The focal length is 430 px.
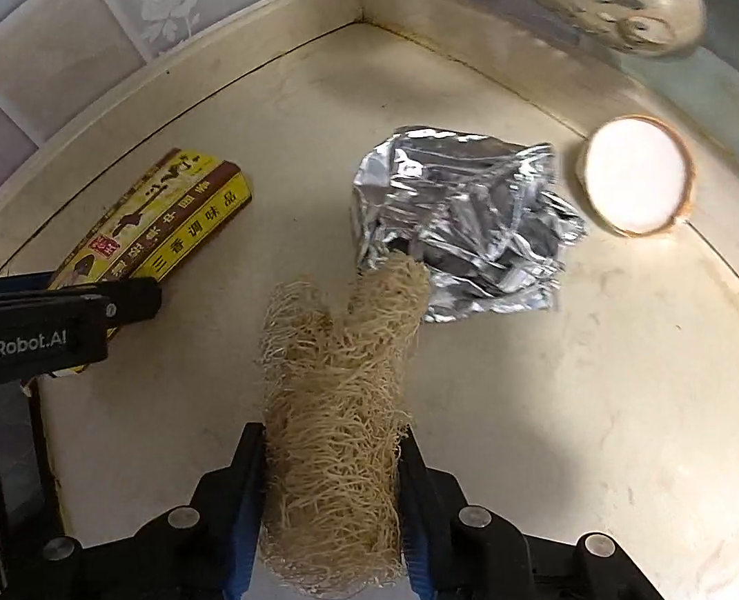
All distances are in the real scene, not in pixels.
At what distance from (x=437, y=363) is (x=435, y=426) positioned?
2.0 cm

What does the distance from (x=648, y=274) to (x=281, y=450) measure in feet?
0.451

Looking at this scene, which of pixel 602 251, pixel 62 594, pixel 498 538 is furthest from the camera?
pixel 602 251

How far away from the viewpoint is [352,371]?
10.6cm

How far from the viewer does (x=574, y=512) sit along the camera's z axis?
10.2cm

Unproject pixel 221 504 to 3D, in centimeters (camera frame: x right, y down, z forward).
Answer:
(-2.9, 4.1, 7.5)

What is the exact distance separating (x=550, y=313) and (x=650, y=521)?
3.00 inches

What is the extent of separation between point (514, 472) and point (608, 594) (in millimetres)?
59

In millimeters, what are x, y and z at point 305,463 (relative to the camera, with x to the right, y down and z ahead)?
(-14, 37, 92)

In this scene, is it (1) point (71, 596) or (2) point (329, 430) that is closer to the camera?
(1) point (71, 596)

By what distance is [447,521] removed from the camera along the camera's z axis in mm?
75

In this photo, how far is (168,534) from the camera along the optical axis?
0.063 meters

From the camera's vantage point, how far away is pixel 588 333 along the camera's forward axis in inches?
5.04

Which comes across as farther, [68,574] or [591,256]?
[591,256]

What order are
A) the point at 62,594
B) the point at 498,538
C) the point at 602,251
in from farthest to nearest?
the point at 602,251 > the point at 498,538 > the point at 62,594

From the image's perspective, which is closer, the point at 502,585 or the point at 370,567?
the point at 502,585

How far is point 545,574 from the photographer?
0.063m

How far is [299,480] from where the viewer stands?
0.296 ft

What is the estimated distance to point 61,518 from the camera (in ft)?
0.424

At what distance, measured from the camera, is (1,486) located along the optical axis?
0.137m

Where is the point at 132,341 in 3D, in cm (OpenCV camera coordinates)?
(-10.2, 1.7, 16.4)

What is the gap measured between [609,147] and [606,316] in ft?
0.234
